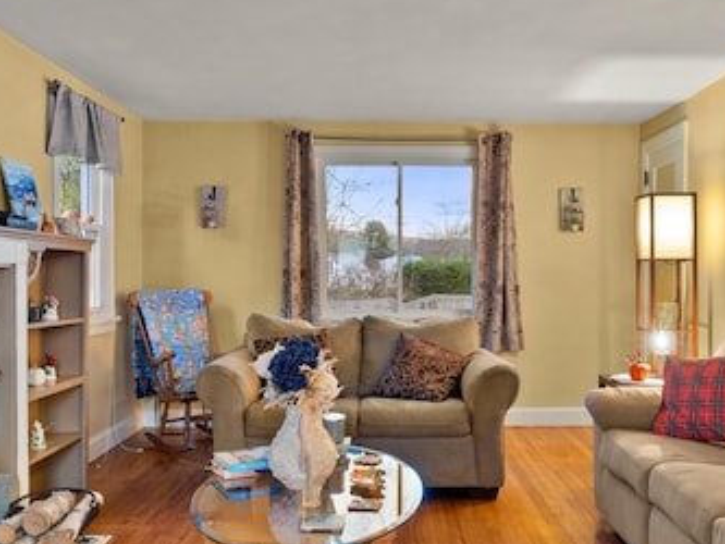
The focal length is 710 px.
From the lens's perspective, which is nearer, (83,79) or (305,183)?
(83,79)

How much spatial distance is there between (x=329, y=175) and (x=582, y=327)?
7.62ft

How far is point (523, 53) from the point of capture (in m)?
3.79

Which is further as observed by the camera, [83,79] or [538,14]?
[83,79]

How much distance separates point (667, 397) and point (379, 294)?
2791 millimetres

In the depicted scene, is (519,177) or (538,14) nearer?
(538,14)

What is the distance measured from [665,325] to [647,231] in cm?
62

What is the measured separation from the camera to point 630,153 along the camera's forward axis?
5.54m

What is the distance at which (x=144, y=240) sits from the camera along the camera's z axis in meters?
5.68

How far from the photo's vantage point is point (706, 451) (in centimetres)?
284

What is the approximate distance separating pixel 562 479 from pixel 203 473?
7.06ft

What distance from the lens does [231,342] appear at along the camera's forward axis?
5.65 meters

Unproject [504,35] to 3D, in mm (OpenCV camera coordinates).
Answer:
(706, -1169, 3533)

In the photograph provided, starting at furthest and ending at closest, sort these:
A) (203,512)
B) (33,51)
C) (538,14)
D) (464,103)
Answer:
(464,103), (33,51), (538,14), (203,512)

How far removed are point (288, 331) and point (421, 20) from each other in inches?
81.5

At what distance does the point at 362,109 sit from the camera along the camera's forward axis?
516cm

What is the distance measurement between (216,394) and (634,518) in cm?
212

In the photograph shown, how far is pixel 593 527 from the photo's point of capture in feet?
10.9

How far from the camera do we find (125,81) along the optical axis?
455cm

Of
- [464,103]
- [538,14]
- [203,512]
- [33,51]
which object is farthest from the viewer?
[464,103]

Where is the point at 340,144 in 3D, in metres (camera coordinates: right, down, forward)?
(-0.16, -0.99, 5.60)

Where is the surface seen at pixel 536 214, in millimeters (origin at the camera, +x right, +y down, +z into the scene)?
(1376, -452, 5557)

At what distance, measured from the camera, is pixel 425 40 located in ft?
11.9
